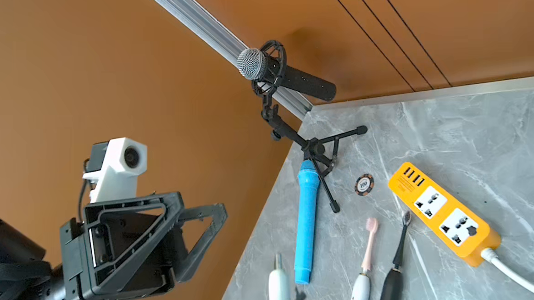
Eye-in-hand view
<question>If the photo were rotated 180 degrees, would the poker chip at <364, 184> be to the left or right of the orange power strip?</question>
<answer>right</answer>
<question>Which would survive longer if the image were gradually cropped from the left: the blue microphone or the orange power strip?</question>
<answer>the orange power strip</answer>
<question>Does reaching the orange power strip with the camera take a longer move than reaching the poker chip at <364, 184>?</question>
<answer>no</answer>
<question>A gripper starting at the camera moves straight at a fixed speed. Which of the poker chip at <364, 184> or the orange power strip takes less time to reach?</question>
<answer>the orange power strip</answer>
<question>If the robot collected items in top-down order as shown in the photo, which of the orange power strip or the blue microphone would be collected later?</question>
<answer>the orange power strip</answer>
